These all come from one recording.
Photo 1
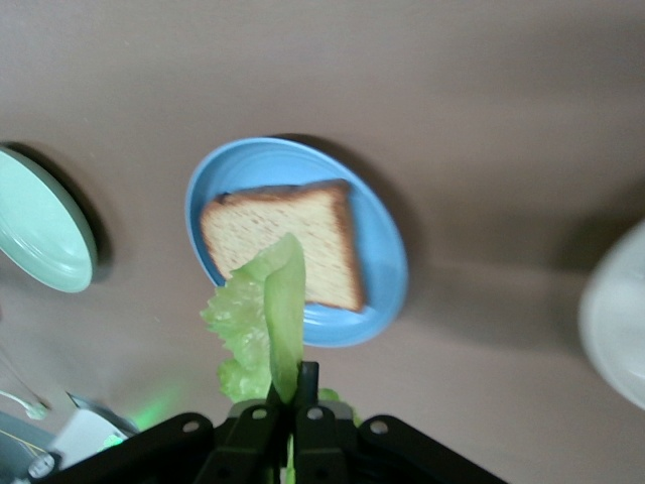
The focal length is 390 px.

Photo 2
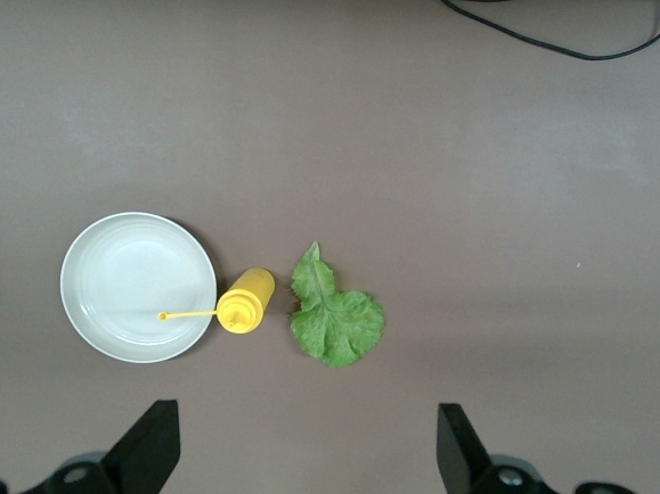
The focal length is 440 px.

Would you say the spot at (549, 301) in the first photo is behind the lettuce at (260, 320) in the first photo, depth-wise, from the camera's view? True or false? True.
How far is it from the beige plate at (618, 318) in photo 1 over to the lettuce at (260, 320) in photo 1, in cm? 25.1 centimetres.
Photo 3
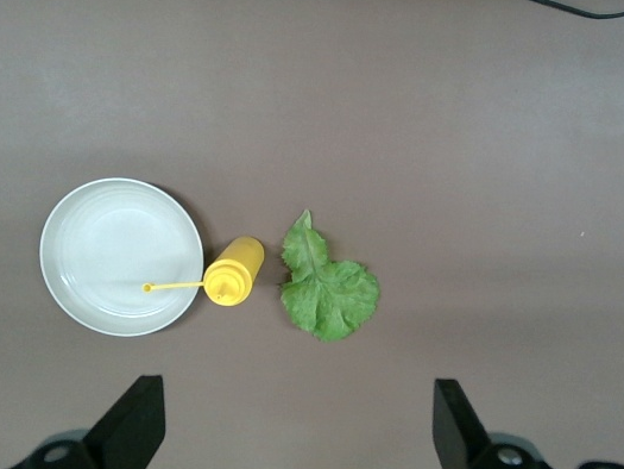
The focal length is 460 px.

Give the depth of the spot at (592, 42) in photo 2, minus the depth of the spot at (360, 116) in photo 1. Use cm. 29.2 centimetres.
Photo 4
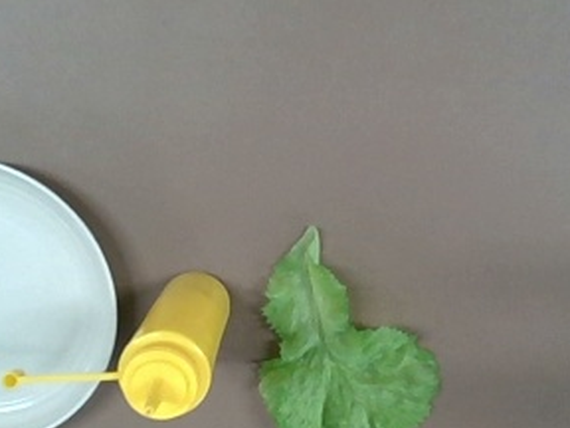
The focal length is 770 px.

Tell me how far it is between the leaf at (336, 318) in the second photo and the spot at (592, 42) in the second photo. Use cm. 49.1 centimetres.
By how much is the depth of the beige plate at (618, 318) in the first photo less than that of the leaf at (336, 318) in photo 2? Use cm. 32.7 centimetres.
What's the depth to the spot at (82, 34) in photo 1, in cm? 32.5 centimetres.
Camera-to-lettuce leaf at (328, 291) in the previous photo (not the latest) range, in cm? 59.1 centimetres.
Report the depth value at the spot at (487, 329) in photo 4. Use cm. 52.8 centimetres.
